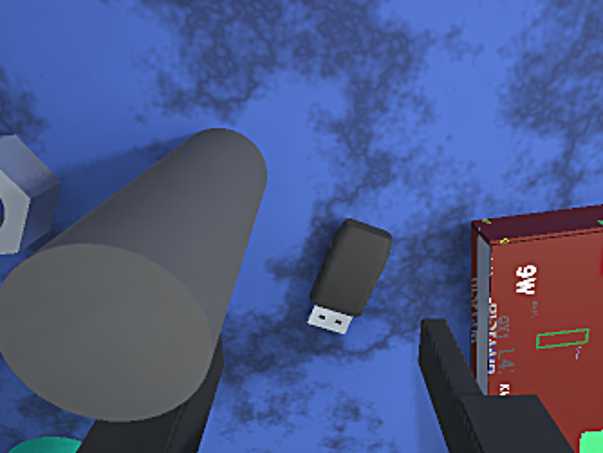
### What's the range from the camera to the cylinder at pixel (136, 286)? No need to be exact.
6 centimetres

### Estimate the camera's range to the plug at pixel (349, 275). No need to be exact.
14 centimetres

### Camera-wise, the surface at (463, 266) or the surface at (273, 85), which is closer?
The surface at (273, 85)

### Distance, the cylinder at pixel (136, 286) to the plug at pixel (349, 275)? No need to be exact.
9 centimetres

### Check whether the distance from the camera to the surface at (116, 20) is below 26 centimetres. Return a boolean.
True

